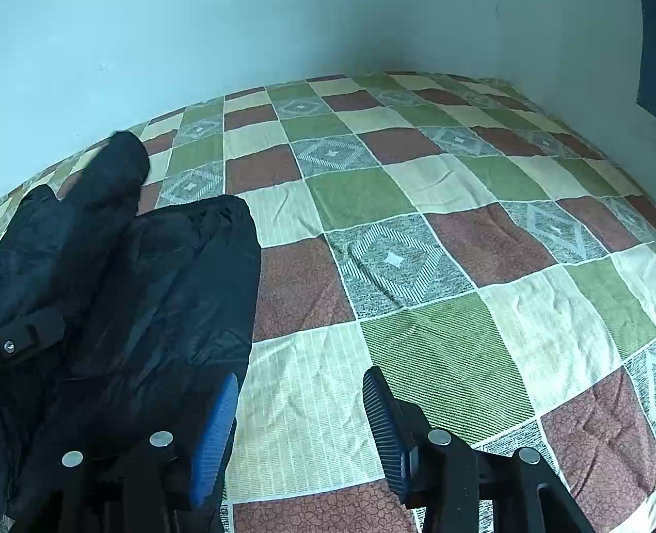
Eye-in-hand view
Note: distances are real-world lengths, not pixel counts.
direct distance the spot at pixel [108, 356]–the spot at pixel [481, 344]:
23.7 cm
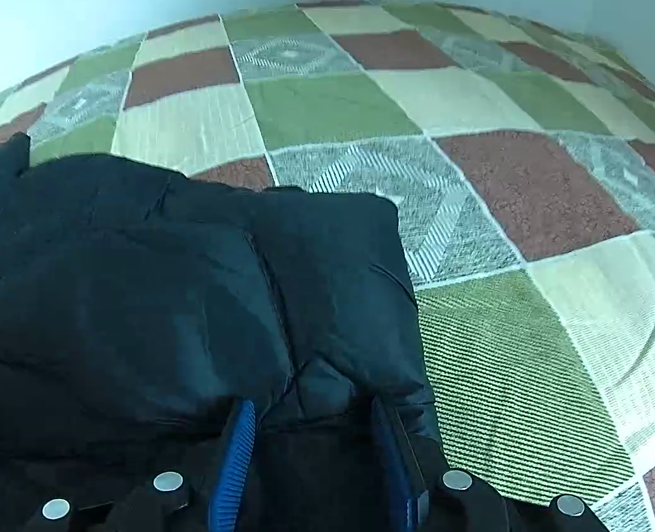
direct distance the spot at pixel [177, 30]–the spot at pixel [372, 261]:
45.7 cm
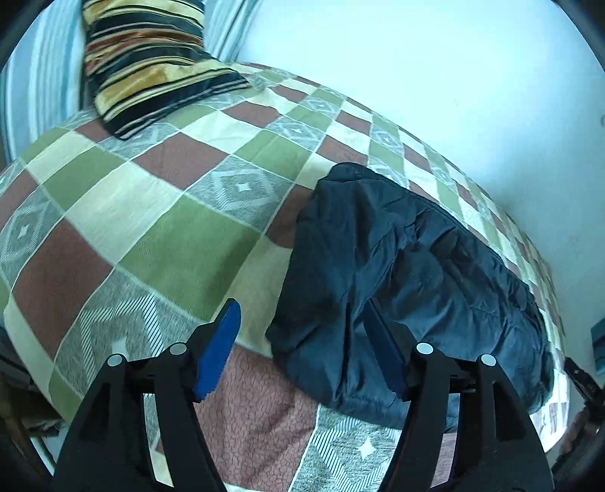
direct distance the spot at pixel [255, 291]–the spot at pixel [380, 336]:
12.4 cm
